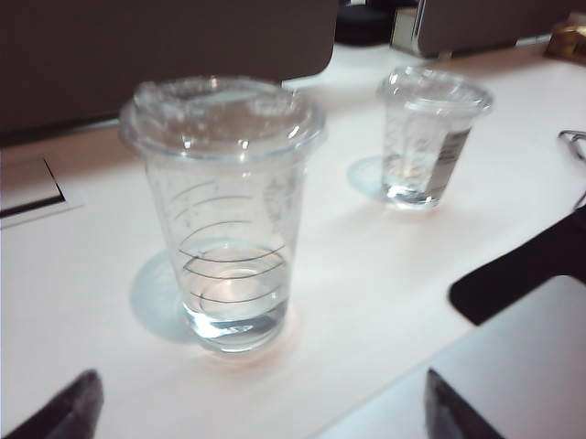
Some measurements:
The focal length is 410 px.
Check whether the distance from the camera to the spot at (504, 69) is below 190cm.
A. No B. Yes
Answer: B.
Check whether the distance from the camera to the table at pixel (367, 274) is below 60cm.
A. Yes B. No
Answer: A.
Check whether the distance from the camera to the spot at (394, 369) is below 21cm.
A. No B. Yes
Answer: A.
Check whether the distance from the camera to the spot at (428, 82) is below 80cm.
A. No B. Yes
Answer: B.
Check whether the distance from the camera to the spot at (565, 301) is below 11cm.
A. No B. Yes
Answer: A.
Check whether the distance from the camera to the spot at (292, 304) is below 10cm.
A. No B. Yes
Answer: A.
